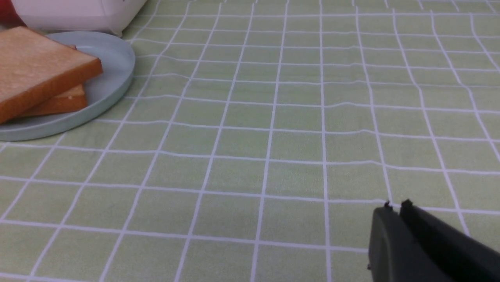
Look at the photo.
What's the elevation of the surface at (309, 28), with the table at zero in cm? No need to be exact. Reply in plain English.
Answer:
Measured up from the table, the surface at (309, 28) is at 0 centimetres.
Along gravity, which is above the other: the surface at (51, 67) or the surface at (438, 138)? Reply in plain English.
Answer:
The one that's higher is the surface at (51, 67).
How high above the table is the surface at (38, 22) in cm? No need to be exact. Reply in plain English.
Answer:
The surface at (38, 22) is 3 centimetres above the table.
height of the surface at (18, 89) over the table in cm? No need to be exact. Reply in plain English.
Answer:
Measured up from the table, the surface at (18, 89) is at 4 centimetres.
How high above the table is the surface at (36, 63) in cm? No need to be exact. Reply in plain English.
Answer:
Measured up from the table, the surface at (36, 63) is at 4 centimetres.
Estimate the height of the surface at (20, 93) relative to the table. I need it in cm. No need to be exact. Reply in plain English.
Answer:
Measured up from the table, the surface at (20, 93) is at 4 centimetres.
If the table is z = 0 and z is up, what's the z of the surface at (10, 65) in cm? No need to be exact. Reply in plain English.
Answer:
The surface at (10, 65) is 5 centimetres above the table.
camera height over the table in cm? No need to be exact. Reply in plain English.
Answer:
The lens's height over the table is 22 centimetres.
